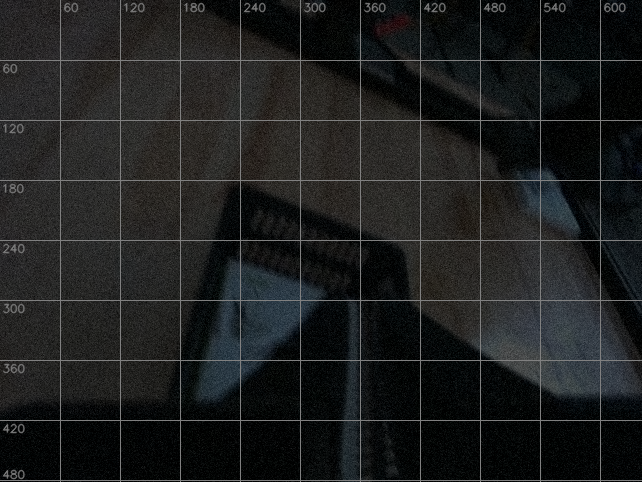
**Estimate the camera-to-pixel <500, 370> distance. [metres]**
0.07 m

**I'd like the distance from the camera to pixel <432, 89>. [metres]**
0.58 m

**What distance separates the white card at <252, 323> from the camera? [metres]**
0.23 m

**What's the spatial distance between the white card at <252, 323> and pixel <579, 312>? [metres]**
0.35 m

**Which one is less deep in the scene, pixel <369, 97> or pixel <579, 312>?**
pixel <579, 312>

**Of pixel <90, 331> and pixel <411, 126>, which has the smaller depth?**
pixel <90, 331>

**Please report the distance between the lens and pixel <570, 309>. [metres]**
0.42 m

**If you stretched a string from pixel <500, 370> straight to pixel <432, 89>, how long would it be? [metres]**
0.57 m

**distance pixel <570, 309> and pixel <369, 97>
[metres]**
0.32 m

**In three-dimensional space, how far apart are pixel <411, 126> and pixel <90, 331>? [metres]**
0.42 m

